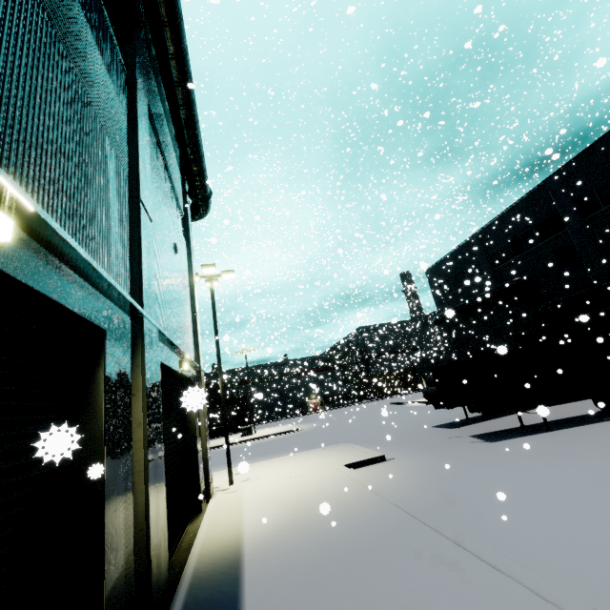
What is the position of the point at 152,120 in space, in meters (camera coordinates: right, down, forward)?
(-4.97, -6.03, 9.98)

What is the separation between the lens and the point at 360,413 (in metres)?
40.1

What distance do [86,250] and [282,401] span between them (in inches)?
2360

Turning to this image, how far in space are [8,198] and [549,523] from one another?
960 centimetres

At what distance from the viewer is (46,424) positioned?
131 inches

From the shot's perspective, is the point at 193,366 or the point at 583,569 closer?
the point at 583,569

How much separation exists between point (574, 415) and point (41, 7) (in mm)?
22220

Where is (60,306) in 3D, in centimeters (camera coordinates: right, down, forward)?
(-264, 2, 330)

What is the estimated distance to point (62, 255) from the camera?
325 cm

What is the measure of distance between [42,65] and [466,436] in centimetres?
1854

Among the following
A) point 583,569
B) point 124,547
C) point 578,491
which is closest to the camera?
point 124,547

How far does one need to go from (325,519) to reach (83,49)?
1050 centimetres

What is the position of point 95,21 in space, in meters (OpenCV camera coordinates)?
(-3.72, -5.05, 5.43)

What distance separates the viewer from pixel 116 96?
6.16m

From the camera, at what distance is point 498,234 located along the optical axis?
27.1m

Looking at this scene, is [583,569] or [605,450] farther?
[605,450]

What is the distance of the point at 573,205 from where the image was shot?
68.6 feet

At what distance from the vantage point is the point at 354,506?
8109 millimetres

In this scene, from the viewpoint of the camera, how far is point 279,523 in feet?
25.9

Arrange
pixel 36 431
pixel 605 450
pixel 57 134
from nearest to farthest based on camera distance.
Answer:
pixel 36 431 → pixel 57 134 → pixel 605 450

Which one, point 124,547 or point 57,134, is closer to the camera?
point 57,134

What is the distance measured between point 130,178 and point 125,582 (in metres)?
6.76

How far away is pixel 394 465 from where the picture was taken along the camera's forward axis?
40.5 feet
